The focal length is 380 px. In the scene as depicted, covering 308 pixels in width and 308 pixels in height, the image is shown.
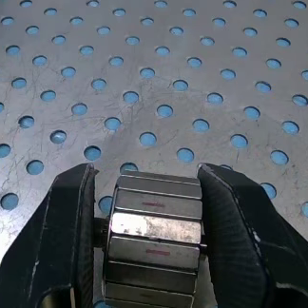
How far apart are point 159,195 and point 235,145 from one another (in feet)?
0.183

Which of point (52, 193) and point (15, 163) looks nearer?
point (52, 193)

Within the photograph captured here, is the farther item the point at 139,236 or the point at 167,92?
the point at 167,92

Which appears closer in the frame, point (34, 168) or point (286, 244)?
point (286, 244)

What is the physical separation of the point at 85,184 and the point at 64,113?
0.067m

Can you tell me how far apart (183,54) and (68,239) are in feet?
0.385

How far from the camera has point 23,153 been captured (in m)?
0.134

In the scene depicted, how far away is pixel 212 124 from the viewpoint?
14.5 cm

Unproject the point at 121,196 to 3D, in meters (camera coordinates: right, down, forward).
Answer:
(-0.008, 0.011, 0.094)

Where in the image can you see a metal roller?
[153,239]

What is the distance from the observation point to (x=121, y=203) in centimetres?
9.2

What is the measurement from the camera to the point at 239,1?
0.186 meters

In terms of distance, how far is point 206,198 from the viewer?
9.9 centimetres

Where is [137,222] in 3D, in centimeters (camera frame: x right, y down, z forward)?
(-0.4, 1.6, 8.9)

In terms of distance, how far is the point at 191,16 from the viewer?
6.99 inches

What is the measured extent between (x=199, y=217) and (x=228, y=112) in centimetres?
6.7

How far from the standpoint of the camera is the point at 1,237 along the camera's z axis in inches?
4.63

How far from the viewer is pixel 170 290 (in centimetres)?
8.9
